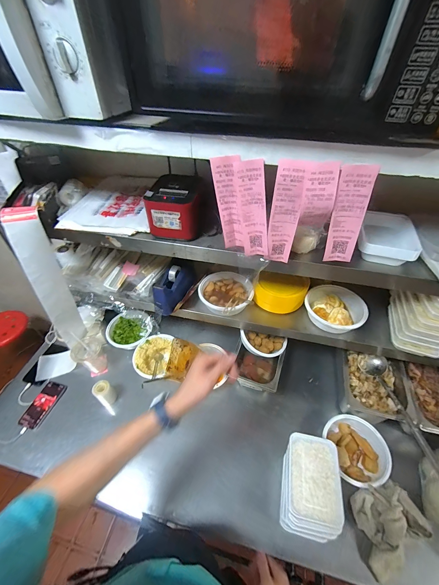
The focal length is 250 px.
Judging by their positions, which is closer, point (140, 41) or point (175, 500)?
point (140, 41)

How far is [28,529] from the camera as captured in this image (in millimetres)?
303

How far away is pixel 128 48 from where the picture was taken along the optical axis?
36.3 cm

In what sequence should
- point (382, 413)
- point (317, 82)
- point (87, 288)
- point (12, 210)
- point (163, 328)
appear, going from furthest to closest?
point (163, 328) > point (87, 288) > point (382, 413) > point (12, 210) > point (317, 82)

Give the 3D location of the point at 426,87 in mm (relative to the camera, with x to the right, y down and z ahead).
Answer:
(254, -251, 309)

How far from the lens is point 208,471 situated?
2.287 ft

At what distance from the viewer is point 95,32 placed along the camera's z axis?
39.3 centimetres

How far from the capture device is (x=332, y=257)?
1.717ft

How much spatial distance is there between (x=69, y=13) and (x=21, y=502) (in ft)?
2.238

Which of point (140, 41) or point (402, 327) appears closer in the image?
point (140, 41)

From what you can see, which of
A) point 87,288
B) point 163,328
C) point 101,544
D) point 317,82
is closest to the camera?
point 317,82

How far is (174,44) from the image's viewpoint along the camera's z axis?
0.363m

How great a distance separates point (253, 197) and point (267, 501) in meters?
0.750

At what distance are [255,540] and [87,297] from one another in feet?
2.692

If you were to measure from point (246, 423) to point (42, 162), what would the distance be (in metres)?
1.031

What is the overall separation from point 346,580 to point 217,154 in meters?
0.966

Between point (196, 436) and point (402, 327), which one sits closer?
point (402, 327)

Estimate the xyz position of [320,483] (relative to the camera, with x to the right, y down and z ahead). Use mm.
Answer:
(229, 434, 573)

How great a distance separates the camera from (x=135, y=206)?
0.713 meters

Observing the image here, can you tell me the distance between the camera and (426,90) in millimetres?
311

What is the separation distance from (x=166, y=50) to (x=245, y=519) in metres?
0.959

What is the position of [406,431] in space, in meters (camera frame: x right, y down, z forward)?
(0.533, 0.397, 0.717)

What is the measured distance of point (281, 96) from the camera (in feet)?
1.371
